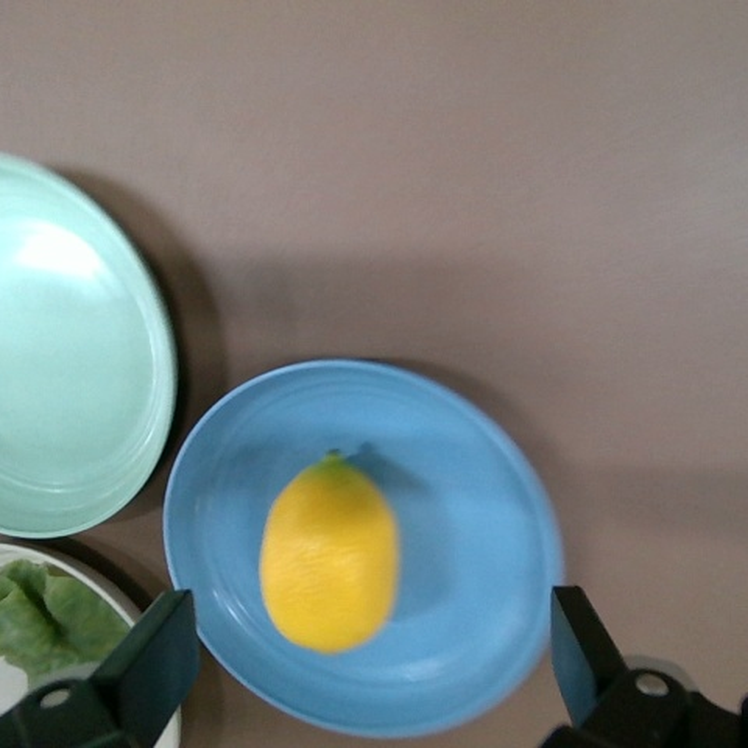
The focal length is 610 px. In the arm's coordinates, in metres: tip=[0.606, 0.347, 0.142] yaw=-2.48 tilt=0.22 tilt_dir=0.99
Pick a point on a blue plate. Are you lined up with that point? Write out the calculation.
Blue plate: pixel (458, 466)
Spot straight below the gripper: (444, 453)
Gap right in the image ≈ 0.006 m
Gap up in the image ≈ -0.006 m
Image right, in the arm's axes = (cos(yaw), sin(yaw)) = (cos(-2.48), sin(-2.48)) = (-0.789, -0.614)
Image up, in the arm's axes = (-sin(yaw), cos(yaw)) = (0.614, -0.789)
Move = gap right × image right + gap up × image up = 0.006 × (-0.789, -0.614) + (-0.006) × (0.614, -0.789) = (-0.008, 0.001) m
Goal = tip + move = (0.606, 0.347) + (-0.008, 0.001) = (0.598, 0.348) m
Length of the move = √((-0.008)² + 0.001²) = 0.008 m
Lined up (within 0.02 m)? 0.008 < 0.02, so yes
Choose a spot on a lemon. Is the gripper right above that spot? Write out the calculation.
Lemon: pixel (328, 553)
Spot straight below the gripper: (444, 453)
Gap right in the image ≈ -0.043 m
Gap up in the image ≈ -0.032 m
Image right, in the arm's axes = (cos(yaw), sin(yaw)) = (cos(-2.48), sin(-2.48)) = (-0.789, -0.614)
Image up, in the arm's axes = (-sin(yaw), cos(yaw)) = (0.614, -0.789)
Move = gap right × image right + gap up × image up = -0.043 × (-0.789, -0.614) + (-0.032) × (0.614, -0.789) = (0.014, 0.052) m
Goal = tip + move = (0.606, 0.347) + (0.014, 0.052) = (0.620, 0.399) m
Length of the move = √(0.014² + 0.052²) = 0.054 m
Lined up (within 0.02 m)? 0.054 ≥ 0.02, so no
